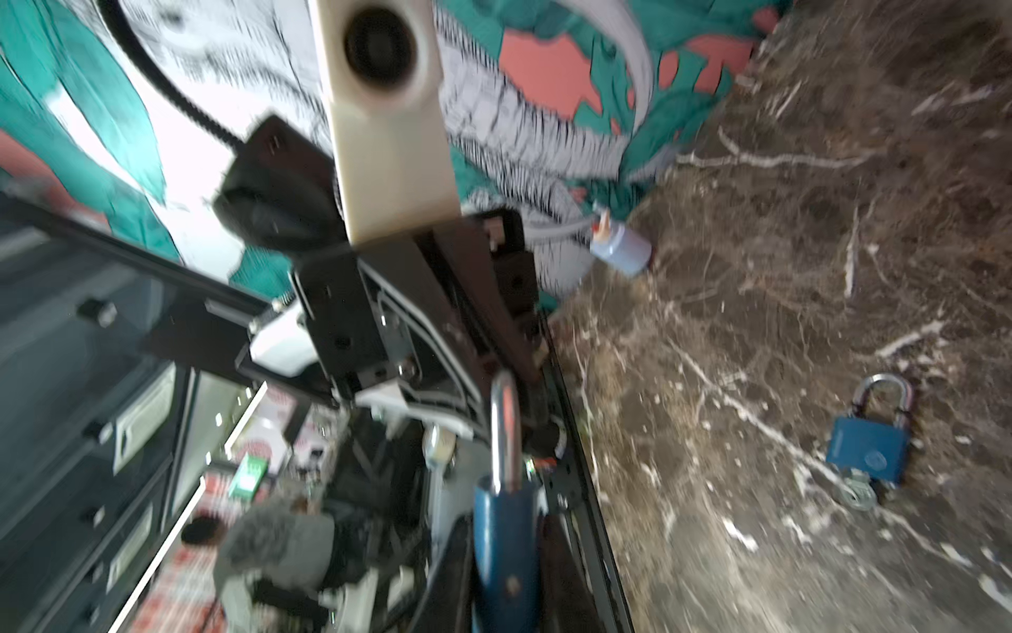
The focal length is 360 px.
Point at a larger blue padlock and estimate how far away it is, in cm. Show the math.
Location: (866, 444)
Opposite edges: (862, 471), (886, 373)
Apparent size = √((886 − 862)² + (471 − 373)²) = 101 px
Physical size ≈ 7.1 cm
Depth = focal length × physical size ÷ apparent size = 360 × 7.1 ÷ 101 = 25.3 cm
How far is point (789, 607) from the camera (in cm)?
25.5
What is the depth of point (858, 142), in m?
0.340
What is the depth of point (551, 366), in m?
0.665
